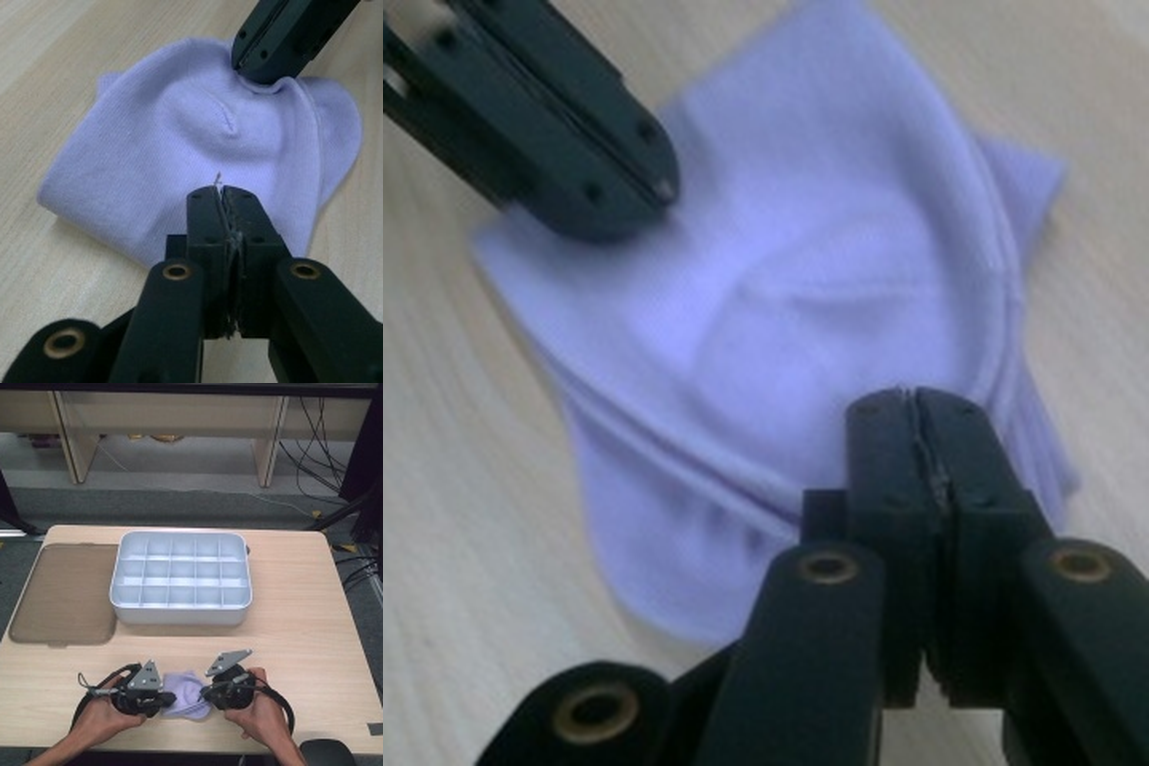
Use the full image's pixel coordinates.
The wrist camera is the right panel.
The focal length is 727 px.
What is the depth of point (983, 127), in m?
0.135
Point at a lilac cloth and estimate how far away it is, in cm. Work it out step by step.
Position in the image: (804, 318)
Edge pixels: (563, 411), (1045, 218)
Size in the image = √((1045 − 563)² + (411 − 218)²) = 519 px
Physical size ≈ 8.6 cm
Depth = focal length × physical size ÷ size in the image = 727 × 8.6 ÷ 519 = 12.0 cm
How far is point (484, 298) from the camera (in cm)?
13.8
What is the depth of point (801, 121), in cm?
12.4
